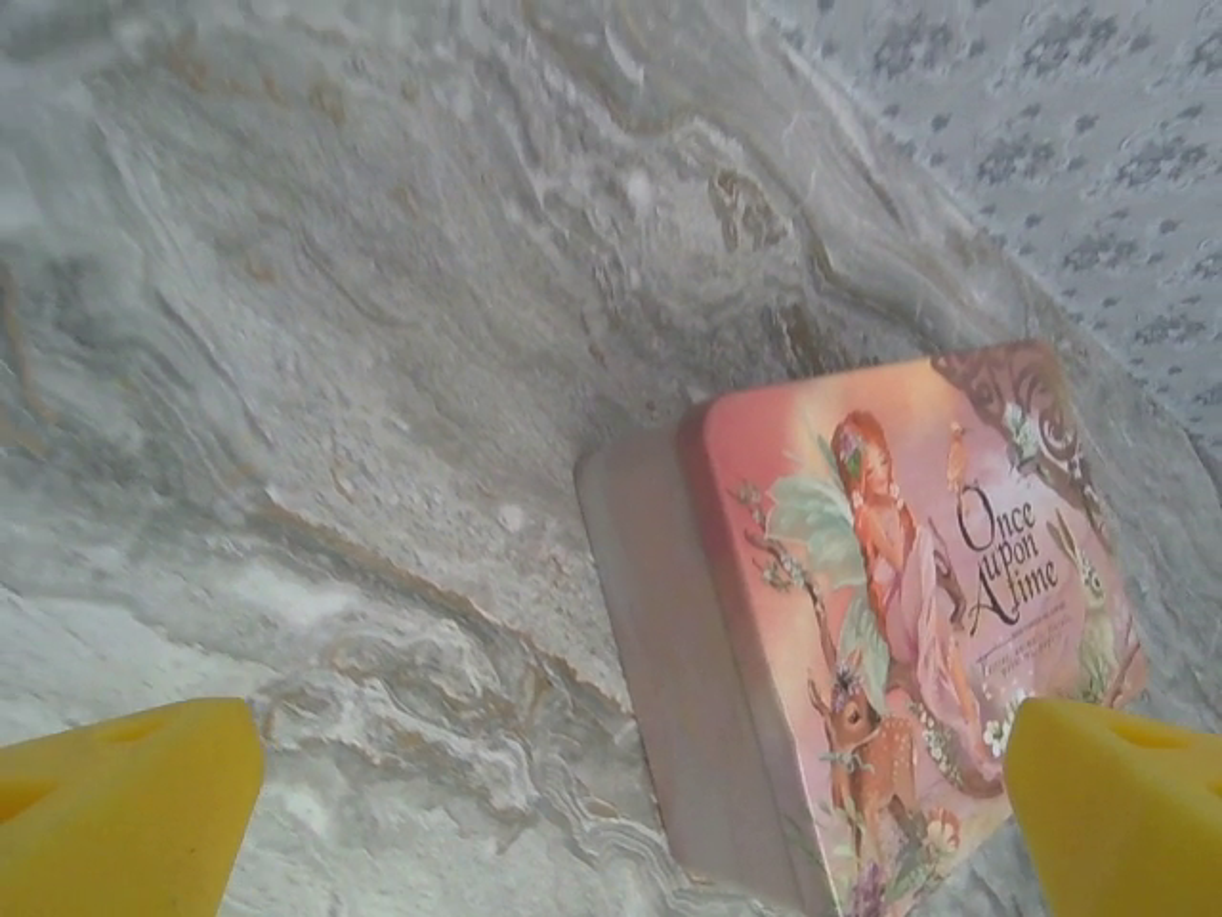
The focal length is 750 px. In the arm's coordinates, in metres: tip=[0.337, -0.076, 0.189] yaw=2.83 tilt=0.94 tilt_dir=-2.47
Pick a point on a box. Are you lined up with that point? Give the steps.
Box: pixel (898, 612)
Going straight down, the gripper lands at: (280, 697)
Gap right in the image ≈ 0.183 m
Gap up in the image ≈ 0.029 m
Image right, in the arm's axes = (cos(yaw), sin(yaw)) = (cos(2.83), sin(2.83)) = (-0.952, 0.307)
Image up, in the arm's axes = (-sin(yaw), cos(yaw)) = (-0.307, -0.952)
Move = gap right · image right + gap up · image up = 0.183 · (-0.952, 0.307) + 0.029 · (-0.307, -0.952) = (-0.183, 0.029) m
New position = tip + move = (0.337, -0.076) + (-0.183, 0.029) = (0.154, -0.047) m
Length of the move = √((-0.183)² + 0.029²) = 0.185 m
Lined up (within 0.02 m)? 0.185 ≥ 0.02, so no
